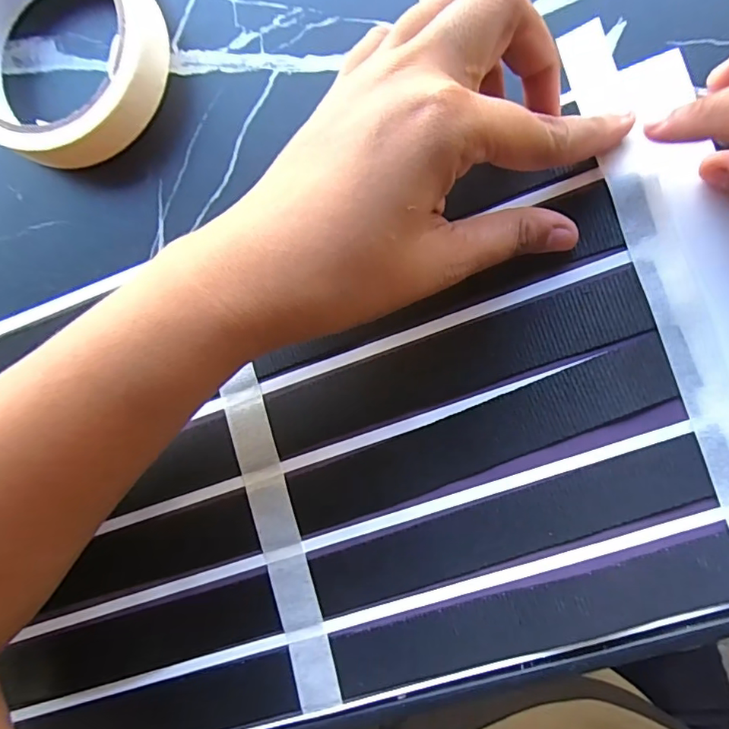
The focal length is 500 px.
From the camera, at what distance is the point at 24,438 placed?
0.549 ft

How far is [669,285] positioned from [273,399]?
6.65 inches

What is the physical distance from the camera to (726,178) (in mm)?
171

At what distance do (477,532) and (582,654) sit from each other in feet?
0.21

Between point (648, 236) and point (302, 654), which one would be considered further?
point (302, 654)

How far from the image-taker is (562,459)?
192 millimetres

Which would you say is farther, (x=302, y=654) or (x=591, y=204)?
(x=302, y=654)

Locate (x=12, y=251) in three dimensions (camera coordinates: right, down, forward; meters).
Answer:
(-0.162, -0.052, 0.263)

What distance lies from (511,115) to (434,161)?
0.03 meters

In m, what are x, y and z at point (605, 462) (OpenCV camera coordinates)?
(0.096, 0.039, 0.188)

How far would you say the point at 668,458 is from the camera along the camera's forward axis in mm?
182

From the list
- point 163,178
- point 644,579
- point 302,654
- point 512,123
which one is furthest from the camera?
point 163,178

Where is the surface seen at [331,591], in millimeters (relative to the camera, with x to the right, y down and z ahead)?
(-13, 98, 215)

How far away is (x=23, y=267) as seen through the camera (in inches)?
10.31

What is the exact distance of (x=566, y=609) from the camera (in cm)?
18.5

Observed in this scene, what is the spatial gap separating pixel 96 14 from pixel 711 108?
0.27 metres

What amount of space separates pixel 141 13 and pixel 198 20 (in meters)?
0.02

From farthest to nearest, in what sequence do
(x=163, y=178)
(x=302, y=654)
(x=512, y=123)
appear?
1. (x=163, y=178)
2. (x=302, y=654)
3. (x=512, y=123)

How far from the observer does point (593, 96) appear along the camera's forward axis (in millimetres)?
197

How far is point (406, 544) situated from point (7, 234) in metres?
0.24

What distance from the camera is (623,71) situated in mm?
195

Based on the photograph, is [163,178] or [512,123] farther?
[163,178]

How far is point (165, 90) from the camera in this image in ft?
0.80
